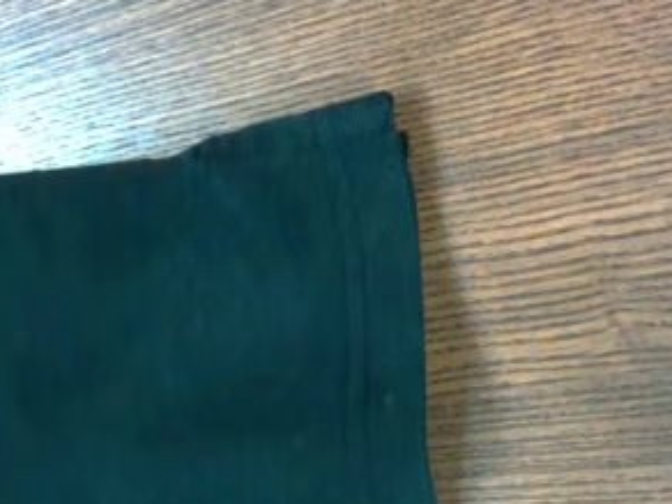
the surface at <302, 311> distance to camera (m): 0.189
depth reading for the surface at <408, 51> (m): 0.178
the surface at <544, 84> observed depth (m): 0.171
measured distance the surface at <261, 424> to the surface at <226, 235> (m): 0.051
